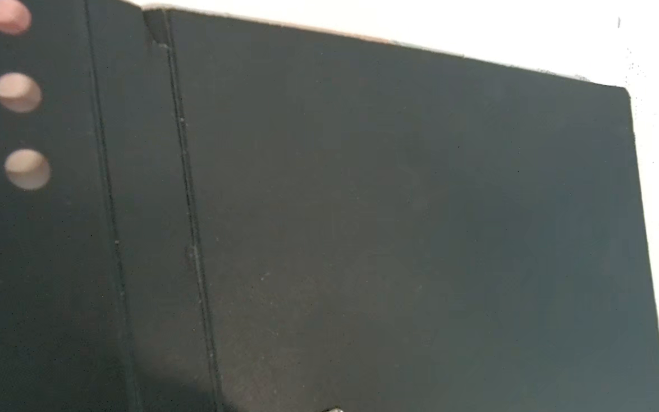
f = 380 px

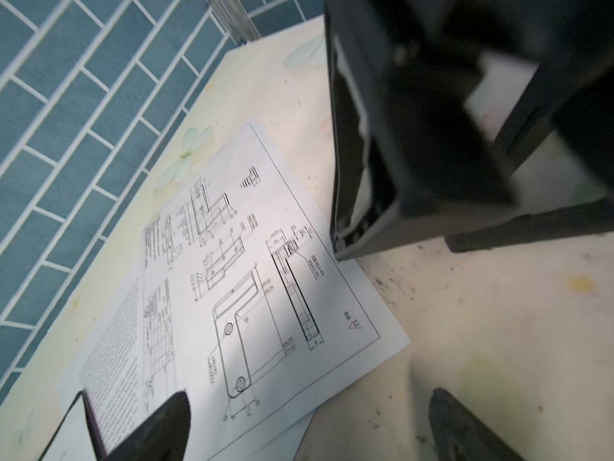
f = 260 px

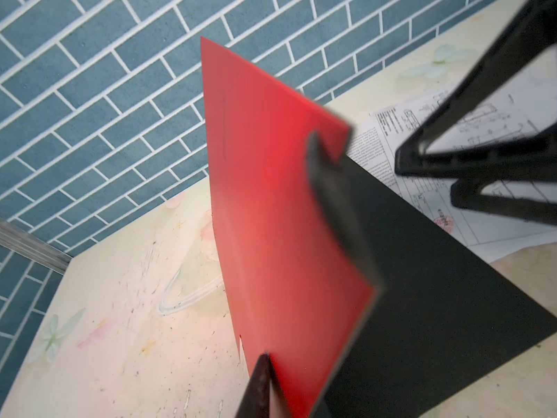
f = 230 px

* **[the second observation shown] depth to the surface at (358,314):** 139 mm
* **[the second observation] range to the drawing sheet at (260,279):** 188 mm
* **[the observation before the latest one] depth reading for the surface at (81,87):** 380 mm
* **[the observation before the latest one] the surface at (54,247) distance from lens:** 383 mm
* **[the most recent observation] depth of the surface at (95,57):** 395 mm
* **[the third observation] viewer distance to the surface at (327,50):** 502 mm
